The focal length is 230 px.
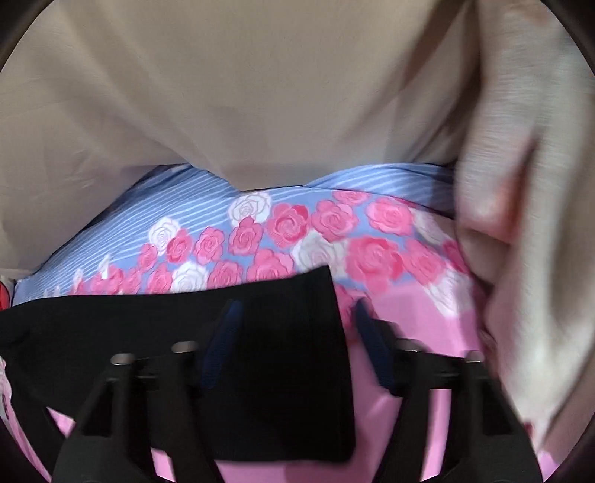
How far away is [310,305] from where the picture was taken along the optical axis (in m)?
0.125

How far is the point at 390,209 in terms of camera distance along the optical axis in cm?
15.1

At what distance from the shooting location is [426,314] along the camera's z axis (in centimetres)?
11.4

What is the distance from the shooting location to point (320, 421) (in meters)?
0.087

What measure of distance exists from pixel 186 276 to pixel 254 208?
0.071m

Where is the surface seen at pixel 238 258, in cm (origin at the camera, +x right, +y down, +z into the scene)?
(-4.0, 1.0, 15.3)

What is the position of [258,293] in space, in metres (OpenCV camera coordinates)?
(-0.024, 0.031, 0.137)

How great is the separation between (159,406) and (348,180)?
0.173 meters

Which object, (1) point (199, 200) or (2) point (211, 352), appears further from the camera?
(1) point (199, 200)

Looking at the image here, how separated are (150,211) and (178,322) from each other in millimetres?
121

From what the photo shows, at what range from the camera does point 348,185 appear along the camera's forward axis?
0.543ft

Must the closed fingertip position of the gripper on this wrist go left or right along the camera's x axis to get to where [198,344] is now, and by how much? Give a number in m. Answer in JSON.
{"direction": "left", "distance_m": 0.038}

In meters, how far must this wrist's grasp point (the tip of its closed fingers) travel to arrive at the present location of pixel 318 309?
0.012

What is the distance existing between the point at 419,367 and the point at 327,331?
0.193ft

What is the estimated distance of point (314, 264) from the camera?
0.145 meters

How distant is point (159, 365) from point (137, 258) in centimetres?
14.0

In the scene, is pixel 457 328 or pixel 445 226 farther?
pixel 445 226

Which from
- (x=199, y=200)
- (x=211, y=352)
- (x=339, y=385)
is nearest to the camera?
(x=211, y=352)

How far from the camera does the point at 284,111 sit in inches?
4.97

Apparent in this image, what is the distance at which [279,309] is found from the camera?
12.6 centimetres

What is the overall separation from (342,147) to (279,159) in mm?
47

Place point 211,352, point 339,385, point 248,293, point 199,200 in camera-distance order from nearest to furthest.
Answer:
point 211,352 → point 339,385 → point 248,293 → point 199,200

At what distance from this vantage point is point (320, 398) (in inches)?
3.73

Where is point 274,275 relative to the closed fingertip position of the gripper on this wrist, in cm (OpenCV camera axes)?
(-1.6, -1.6, 1.5)

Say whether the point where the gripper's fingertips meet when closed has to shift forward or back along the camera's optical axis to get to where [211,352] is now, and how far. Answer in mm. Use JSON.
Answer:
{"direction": "back", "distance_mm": 54}

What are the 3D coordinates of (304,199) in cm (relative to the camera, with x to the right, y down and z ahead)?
(0.5, -3.3, 16.8)
